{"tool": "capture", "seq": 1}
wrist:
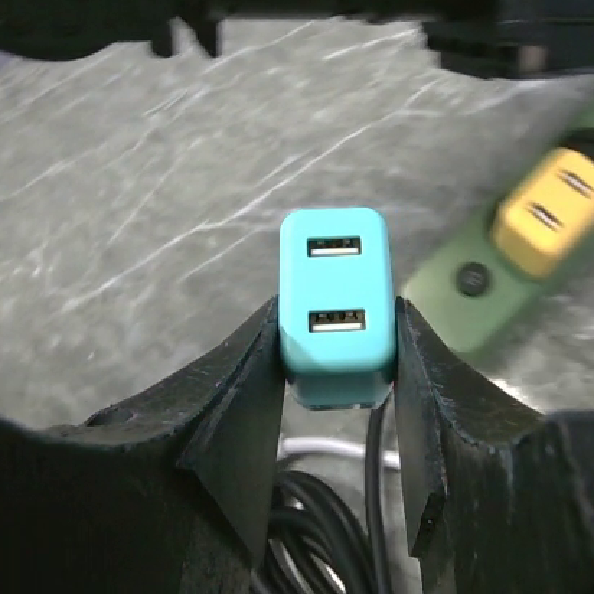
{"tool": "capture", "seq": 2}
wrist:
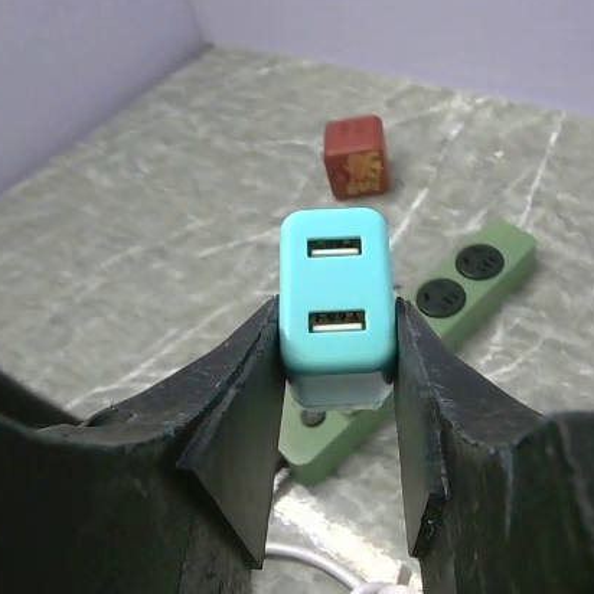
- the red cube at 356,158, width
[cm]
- 5.5 cm
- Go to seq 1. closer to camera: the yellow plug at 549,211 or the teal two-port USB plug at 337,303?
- the teal two-port USB plug
